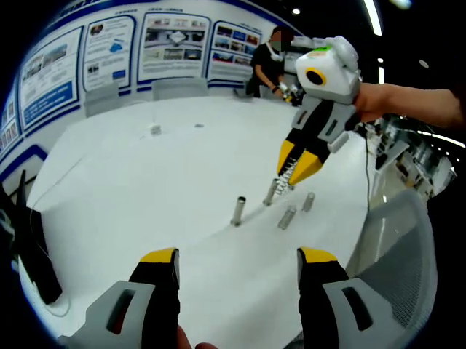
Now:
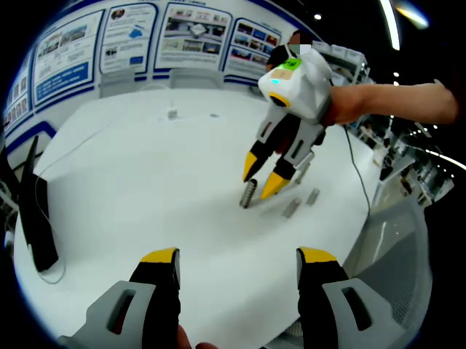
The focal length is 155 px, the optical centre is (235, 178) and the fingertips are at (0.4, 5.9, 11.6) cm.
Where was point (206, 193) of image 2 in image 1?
[198, 213]
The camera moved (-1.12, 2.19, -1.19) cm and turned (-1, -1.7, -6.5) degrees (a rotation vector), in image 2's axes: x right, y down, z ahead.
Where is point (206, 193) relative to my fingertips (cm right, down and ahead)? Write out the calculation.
Same point in image 1: (198, 213)
Lens distortion: too large to triangulate
Depth ≈ 26.4 cm
Right of the camera = (x - centre x) · depth / focal length = (206 - 235) · 26.4 / 155 = -4.9 cm
Down from the camera = (y - centre y) · depth / focal length = (193 - 178) · 26.4 / 155 = 2.6 cm
From the fingertips = (right, down, depth) - fingertips = (-4.9, 2.6, 26.4) - (0.4, 5.9, 11.6) = (-5.3, -3.3, 14.8) cm
Between the fingers? no
